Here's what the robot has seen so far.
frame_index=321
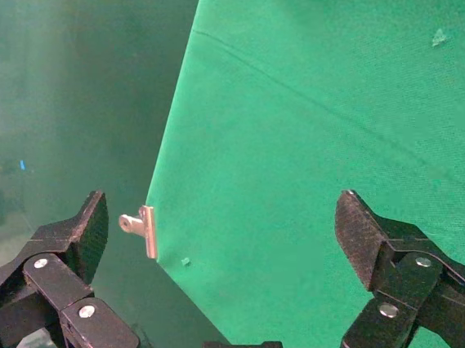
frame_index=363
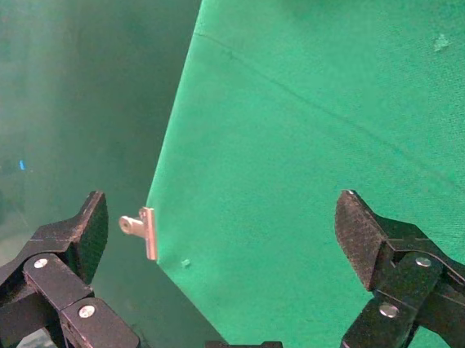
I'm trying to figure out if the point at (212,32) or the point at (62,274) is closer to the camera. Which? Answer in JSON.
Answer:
{"result": "point at (62,274)"}
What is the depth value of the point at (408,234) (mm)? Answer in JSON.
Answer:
{"result_mm": 127}
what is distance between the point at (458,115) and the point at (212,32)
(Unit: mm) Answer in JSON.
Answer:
{"result_mm": 196}
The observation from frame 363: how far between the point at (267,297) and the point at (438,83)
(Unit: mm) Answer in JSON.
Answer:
{"result_mm": 244}
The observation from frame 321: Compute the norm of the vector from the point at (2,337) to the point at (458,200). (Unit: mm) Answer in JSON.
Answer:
{"result_mm": 251}
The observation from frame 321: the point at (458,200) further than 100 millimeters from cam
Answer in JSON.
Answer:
{"result": true}
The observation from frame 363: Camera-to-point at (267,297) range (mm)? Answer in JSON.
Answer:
{"result_mm": 363}
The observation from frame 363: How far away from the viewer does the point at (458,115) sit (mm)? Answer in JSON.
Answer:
{"result_mm": 221}
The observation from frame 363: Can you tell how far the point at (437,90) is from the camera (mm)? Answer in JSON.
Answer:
{"result_mm": 224}
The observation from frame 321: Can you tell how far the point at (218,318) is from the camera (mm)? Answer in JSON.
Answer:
{"result_mm": 429}
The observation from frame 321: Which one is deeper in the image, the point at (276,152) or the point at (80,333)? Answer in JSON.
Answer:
{"result": "point at (276,152)"}
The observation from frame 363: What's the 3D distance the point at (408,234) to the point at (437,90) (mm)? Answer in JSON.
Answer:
{"result_mm": 135}
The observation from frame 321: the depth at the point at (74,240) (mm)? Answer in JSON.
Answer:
{"result_mm": 114}
